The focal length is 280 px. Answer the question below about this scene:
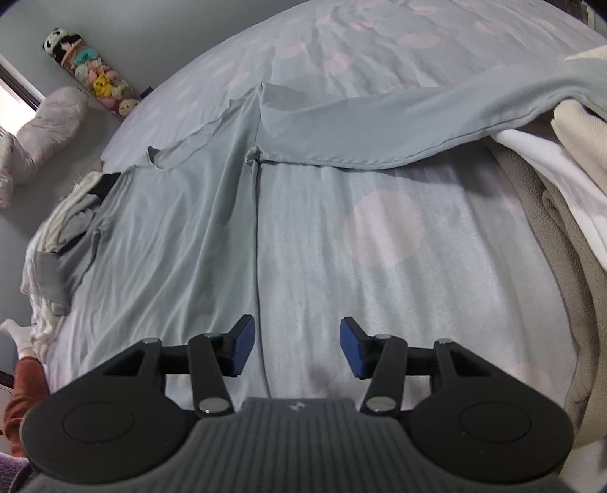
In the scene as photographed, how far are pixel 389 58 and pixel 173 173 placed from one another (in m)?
0.411

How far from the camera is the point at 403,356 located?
0.081m

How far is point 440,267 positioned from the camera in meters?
0.193

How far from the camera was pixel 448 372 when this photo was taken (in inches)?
2.62

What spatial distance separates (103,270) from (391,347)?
1.746ft

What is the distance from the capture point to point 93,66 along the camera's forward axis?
53.13 inches

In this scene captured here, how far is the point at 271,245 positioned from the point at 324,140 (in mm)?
139

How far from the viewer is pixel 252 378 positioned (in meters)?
0.224

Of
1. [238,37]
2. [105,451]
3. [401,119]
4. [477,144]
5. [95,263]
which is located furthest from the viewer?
[238,37]

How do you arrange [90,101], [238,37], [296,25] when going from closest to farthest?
1. [296,25]
2. [238,37]
3. [90,101]

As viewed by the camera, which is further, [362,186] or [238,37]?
[238,37]

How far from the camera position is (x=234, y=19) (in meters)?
1.357

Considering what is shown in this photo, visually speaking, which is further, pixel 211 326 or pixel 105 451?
pixel 211 326

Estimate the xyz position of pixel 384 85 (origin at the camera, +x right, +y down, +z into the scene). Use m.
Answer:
(0.114, -0.228, 0.317)

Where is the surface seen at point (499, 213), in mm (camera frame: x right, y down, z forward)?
(162, -34, 186)

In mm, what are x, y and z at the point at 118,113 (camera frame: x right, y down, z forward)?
(-1480, -1177, 1770)

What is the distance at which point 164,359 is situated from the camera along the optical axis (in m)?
0.082

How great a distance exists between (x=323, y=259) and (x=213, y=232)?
0.436ft

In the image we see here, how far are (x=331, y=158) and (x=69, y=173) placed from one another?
2033mm

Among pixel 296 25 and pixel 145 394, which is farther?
pixel 296 25

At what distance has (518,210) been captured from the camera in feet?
0.583

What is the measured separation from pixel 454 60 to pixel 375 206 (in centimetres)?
28.0

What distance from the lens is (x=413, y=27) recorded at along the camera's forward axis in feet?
1.199
